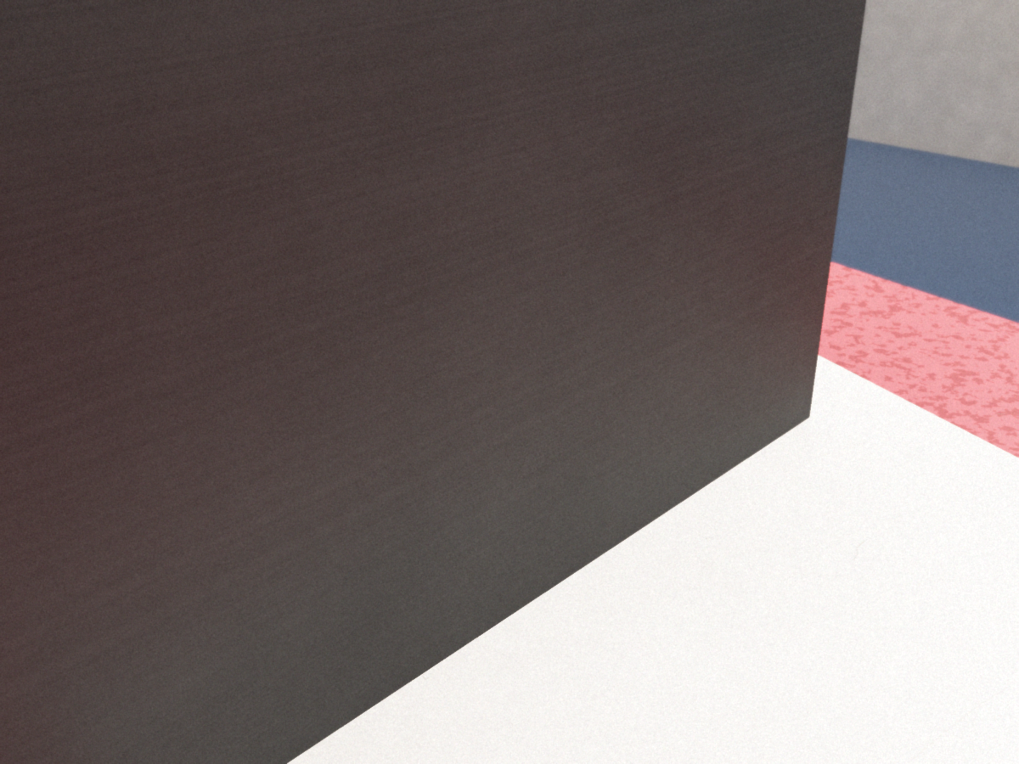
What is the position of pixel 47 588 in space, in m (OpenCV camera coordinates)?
(-0.074, 0.033, 0.212)

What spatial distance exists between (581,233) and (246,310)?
9.5cm

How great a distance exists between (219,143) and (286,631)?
0.099 meters

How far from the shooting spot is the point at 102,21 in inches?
7.47

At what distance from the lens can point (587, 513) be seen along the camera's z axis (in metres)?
0.334

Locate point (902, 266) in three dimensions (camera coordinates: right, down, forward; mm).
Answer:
(866, -256, 2921)

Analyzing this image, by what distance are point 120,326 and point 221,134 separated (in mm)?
35

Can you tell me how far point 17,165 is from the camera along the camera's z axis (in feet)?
0.611

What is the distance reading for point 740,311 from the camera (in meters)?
0.365

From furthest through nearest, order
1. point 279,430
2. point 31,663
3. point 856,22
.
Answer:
point 856,22
point 279,430
point 31,663

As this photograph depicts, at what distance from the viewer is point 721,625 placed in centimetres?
31.9

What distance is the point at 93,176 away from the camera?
0.196m

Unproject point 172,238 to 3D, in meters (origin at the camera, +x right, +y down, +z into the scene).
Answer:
(-0.054, -0.023, 0.211)

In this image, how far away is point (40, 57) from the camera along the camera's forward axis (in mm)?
184

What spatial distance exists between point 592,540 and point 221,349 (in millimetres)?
143

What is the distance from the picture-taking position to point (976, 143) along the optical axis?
12.197ft

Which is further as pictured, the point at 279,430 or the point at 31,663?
the point at 279,430

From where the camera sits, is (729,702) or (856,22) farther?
(856,22)

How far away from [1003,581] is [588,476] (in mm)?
111

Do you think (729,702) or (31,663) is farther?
(729,702)

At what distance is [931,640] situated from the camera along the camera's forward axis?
12.44 inches

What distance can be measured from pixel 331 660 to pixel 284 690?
0.041ft

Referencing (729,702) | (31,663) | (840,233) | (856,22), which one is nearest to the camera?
(31,663)
